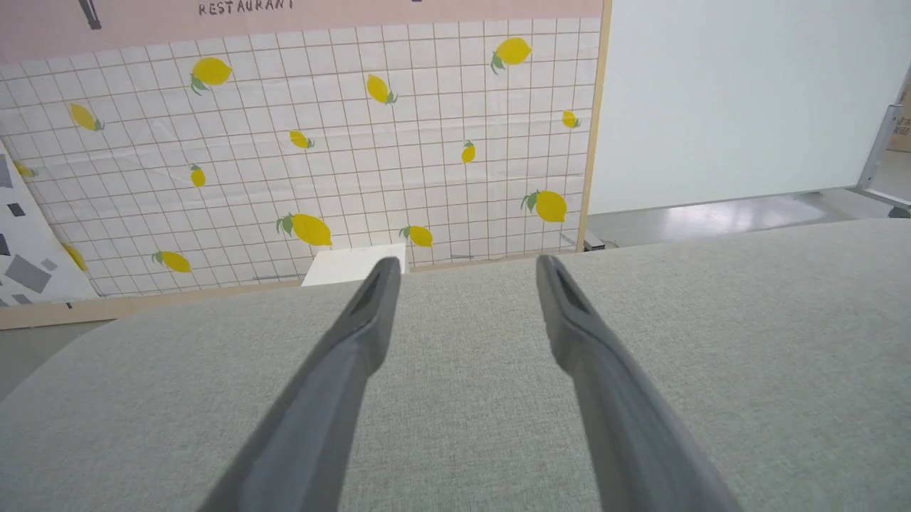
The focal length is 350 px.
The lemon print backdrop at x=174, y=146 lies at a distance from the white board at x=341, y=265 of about 16.5 in.
